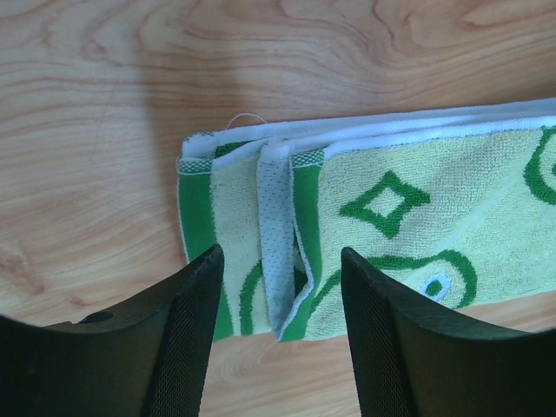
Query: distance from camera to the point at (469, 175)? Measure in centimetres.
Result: The range from the camera to the point at (469, 175) is 16.9 centimetres.
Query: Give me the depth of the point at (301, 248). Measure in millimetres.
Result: The depth of the point at (301, 248) is 165 millimetres.
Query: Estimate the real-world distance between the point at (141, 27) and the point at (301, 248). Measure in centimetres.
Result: From the point at (141, 27) to the point at (301, 248) it is 11.4 centimetres.
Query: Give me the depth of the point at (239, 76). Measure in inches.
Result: The point at (239, 76) has a depth from the camera of 5.6 inches.
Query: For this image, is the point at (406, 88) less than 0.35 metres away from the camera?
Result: Yes.
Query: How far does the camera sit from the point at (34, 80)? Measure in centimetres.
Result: The distance from the camera to the point at (34, 80) is 12.7 centimetres.
